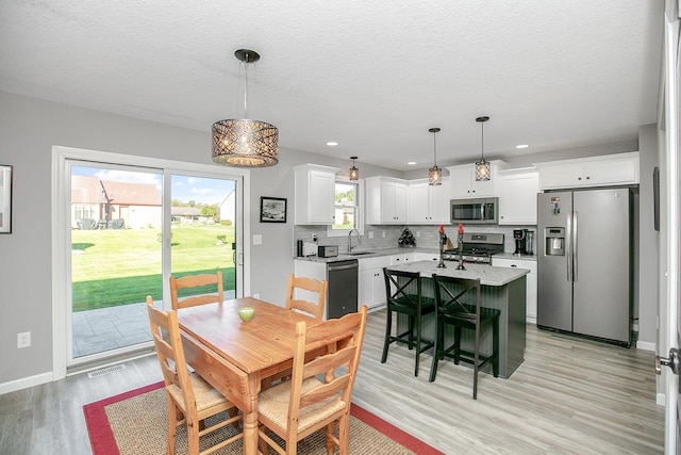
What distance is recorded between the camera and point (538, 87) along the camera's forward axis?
2.66 metres

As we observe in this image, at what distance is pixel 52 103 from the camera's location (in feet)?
9.68

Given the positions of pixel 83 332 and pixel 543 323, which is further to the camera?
pixel 543 323

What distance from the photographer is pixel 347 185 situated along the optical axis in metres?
5.86

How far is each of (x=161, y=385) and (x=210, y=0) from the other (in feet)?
9.56

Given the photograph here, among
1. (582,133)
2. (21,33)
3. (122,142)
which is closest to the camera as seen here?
(21,33)

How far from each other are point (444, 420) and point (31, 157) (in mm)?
3946

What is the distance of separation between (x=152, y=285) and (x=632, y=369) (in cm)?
501

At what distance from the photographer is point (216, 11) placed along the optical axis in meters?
1.72

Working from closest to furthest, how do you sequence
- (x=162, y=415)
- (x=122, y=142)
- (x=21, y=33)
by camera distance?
1. (x=21, y=33)
2. (x=162, y=415)
3. (x=122, y=142)

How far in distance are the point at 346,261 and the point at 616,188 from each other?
3515 millimetres

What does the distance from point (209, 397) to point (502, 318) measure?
8.33 feet

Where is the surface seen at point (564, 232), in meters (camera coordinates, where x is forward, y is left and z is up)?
(4.18, -2.81, -0.07)

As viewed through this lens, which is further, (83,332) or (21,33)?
(83,332)

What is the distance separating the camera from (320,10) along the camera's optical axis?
1713 mm

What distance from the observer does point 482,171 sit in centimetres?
356

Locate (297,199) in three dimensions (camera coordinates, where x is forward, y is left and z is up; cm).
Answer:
(485, 63, 40)

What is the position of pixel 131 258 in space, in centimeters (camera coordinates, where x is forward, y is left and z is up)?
(357, 224, -33)

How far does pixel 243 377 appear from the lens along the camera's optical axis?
155 cm

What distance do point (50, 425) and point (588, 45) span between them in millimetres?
4328

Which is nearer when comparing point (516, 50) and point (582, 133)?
point (516, 50)

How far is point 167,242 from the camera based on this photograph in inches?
146

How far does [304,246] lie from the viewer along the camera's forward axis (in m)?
4.85
